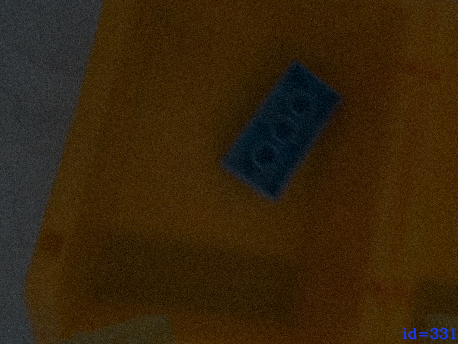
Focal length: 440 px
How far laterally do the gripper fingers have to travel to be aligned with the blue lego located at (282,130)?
6 mm to the left
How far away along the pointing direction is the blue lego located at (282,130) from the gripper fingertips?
135 mm
